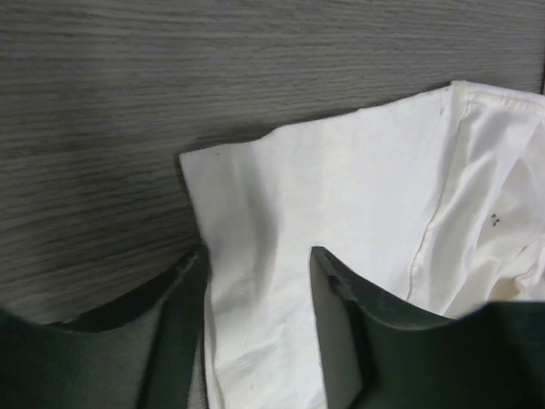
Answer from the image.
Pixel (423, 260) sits 24.6 cm from the camera.
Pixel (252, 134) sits 15.2 cm from the camera.
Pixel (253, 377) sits 18.2 cm from the camera.
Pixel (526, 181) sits 31.1 cm from the camera.
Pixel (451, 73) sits 22.1 cm from the camera.
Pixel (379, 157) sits 19.9 cm from the camera.
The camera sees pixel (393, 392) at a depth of 6.1 cm.
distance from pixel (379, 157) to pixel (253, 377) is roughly 13.7 cm
